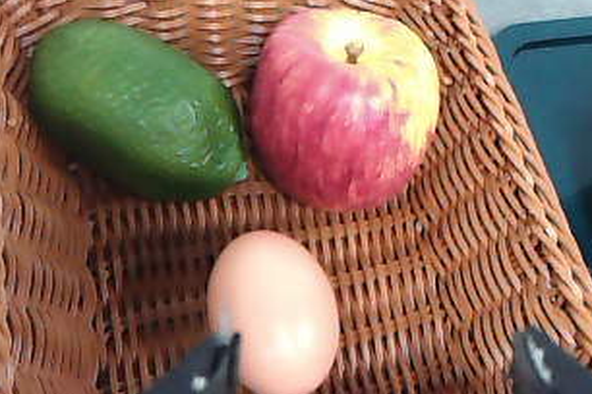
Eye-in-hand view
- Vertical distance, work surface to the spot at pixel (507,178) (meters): 0.06
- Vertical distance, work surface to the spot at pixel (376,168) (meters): 0.06
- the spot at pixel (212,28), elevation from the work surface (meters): 0.03
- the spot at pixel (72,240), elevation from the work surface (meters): 0.02
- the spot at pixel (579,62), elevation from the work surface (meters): 0.00
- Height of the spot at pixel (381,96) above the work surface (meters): 0.08
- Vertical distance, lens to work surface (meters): 0.32
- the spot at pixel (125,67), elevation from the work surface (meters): 0.07
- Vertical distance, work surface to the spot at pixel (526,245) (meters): 0.05
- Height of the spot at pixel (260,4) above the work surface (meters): 0.04
